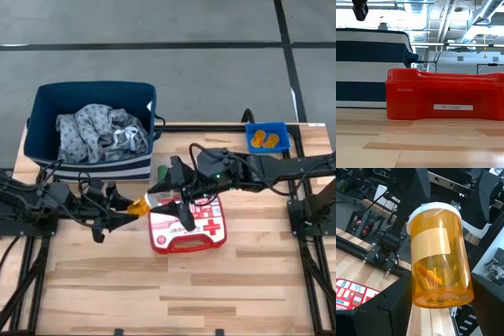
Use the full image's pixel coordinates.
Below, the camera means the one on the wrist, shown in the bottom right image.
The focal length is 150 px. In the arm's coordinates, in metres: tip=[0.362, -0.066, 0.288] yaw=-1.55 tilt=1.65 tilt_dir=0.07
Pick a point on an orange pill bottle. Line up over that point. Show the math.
Orange pill bottle: at (438, 259)
Where the gripper would land: (442, 279)
Gap right in the picture: about -0.012 m
Gap up in the picture: about -0.013 m (measured parallel to the ground, though from here the point appears above the landing spot)
Picture right, in the arm's axes = (cos(yaw), sin(yaw)) = (cos(-1.55), sin(-1.55)) = (0.021, -1.000)
Picture up, in the arm's axes = (-sin(yaw), cos(yaw)) = (1.000, 0.021)
Move = gap right * picture right + gap up * picture up = -0.012 * (0.021, -1.000) + (-0.013) * (1.000, 0.021) = (-0.013, 0.012) m
Goal = tip + move = (0.362, -0.066) + (-0.013, 0.012) = (0.349, -0.054) m
Length of the move = sqrt((-0.013)^2 + 0.012^2) = 0.018 m
Lined up to begin with (within 0.02 m)? 0.018 < 0.02, so yes
